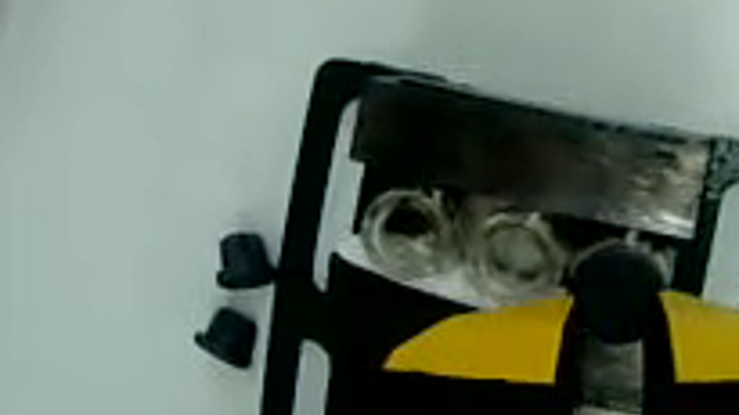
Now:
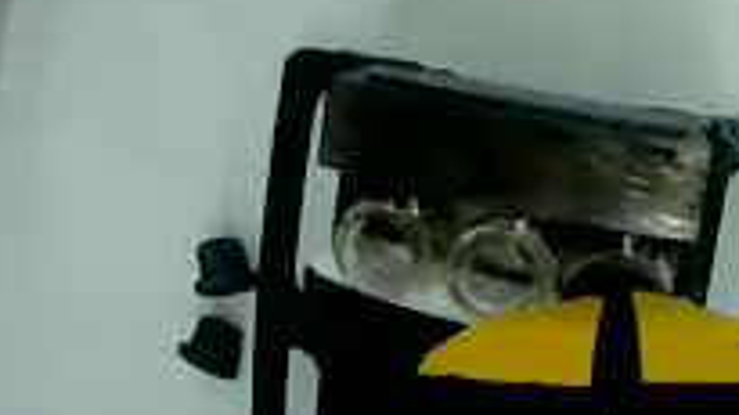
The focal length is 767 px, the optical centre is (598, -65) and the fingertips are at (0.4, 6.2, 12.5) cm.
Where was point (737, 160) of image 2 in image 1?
[731, 175]
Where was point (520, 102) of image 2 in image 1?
[533, 109]
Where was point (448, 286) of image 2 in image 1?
[464, 273]
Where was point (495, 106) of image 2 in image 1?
[510, 109]
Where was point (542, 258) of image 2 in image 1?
[552, 249]
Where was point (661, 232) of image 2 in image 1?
[661, 229]
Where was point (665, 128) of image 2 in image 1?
[666, 136]
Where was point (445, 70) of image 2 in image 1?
[464, 84]
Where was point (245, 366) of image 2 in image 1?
[258, 357]
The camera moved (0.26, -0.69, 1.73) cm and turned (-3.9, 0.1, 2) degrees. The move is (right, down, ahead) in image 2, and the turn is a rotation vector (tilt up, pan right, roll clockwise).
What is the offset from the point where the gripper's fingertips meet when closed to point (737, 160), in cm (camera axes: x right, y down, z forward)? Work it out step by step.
In image 1: (731, 175)
Lens distortion: small
With the camera's turn undone = (731, 175) rotated by (3.9, -0.1, -2) degrees = (734, 114)
Shift in y = 114 - 160 = -46 px
Pixels from centre = 114 - (-65) = 179 px
Depth = (focal length * move down - pixels from centre * move ahead) / shift = (767 * (-0.69) - 179 * 1.73) / (-46) = (-529.23 - 309.67) / (-46) = -838.9 / (-46) = 18.2 cm
Right of the camera ~ 3.4 cm
Down from the camera ~ 5.6 cm
From the fingertips = (right, down, depth) - fingertips = (3.4, 5.6, 18.2) - (0.4, 6.2, 12.5) = (3.0, -0.6, 5.7) cm
Between the fingers? no
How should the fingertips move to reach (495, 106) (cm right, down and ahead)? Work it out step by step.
In image 1: (510, 109)
Lens distortion: small
With the camera's turn undone = (510, 109) rotated by (3.9, -0.1, -2) degrees = (515, 58)
Shift in y = 58 - 106 = -48 px
Pixels from centre = 58 - (-65) = 123 px
Depth = (focal length * move down - pixels from centre * move ahead) / shift = (767 * (-0.69) - 123 * 1.73) / (-48) = (-529.23 - 212.79) / (-48) = -742.02 / (-48) = 15.5 cm
Right of the camera = (x - centre x) * depth / focal length = (495 - 598) * 15.5 / 767 = -2.1 cm
Down from the camera = (y - centre y) * depth / focal length = (106 - (-65)) * 15.5 / 767 = 3.5 cm
From the fingertips = (right, down, depth) - fingertips = (-2.1, 3.5, 15.5) - (0.4, 6.2, 12.5) = (-2.5, -2.7, 3.0) cm
Between the fingers? no
